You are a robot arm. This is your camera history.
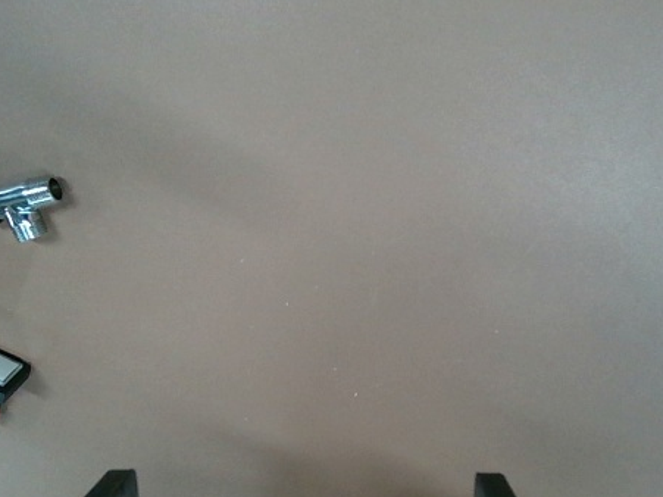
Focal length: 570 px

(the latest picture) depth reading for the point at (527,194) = 36.6 cm.
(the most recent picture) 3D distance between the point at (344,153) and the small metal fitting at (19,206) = 21.0 cm.
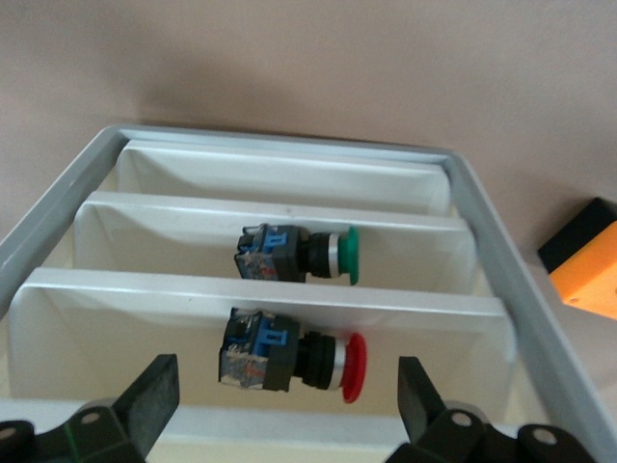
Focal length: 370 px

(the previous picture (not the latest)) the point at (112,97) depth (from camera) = 36.4 cm.
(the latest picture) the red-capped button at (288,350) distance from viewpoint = 19.5 cm.
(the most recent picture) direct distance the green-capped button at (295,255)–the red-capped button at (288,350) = 6.1 cm.
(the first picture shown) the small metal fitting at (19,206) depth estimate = 36.8 cm.
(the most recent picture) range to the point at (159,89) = 28.3 cm.
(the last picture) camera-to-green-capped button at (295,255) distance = 23.4 cm.
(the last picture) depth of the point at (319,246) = 23.7 cm.
